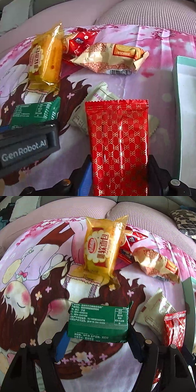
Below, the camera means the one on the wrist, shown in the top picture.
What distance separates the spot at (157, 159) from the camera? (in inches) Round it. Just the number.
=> 4
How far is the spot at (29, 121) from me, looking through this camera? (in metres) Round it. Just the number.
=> 0.14
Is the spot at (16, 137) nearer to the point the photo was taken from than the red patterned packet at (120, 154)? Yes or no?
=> yes
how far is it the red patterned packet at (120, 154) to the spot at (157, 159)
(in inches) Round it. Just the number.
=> 2
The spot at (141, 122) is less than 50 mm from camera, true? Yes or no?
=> no
